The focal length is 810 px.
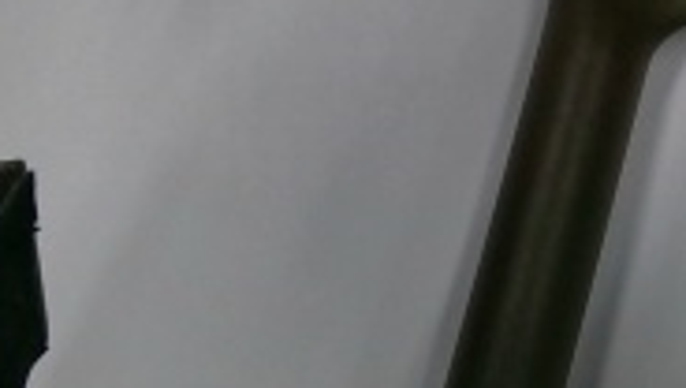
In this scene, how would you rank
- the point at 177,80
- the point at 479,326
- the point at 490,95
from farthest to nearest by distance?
the point at 177,80 → the point at 490,95 → the point at 479,326

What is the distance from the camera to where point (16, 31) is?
19.1 centimetres

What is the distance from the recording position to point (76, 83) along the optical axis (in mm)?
182

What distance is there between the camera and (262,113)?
164mm

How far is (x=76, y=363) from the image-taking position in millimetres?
168

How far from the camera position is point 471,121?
149 millimetres

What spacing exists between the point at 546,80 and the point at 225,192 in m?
0.068

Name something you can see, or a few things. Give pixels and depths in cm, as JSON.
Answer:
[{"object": "dark comb", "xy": [587, 173], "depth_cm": 12.9}]

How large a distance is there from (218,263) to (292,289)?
17mm

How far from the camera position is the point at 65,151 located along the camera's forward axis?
17.9 cm

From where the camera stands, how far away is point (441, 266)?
146 mm

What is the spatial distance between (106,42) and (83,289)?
5.5 cm

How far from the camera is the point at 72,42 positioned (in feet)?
0.605

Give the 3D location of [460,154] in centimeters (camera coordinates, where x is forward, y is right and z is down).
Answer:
(14.9, 2.2, -0.7)

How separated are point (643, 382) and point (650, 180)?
34mm

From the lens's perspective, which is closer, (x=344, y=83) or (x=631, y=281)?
(x=631, y=281)

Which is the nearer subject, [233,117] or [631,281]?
[631,281]

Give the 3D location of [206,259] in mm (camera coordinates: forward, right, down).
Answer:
(163, -27, 13)
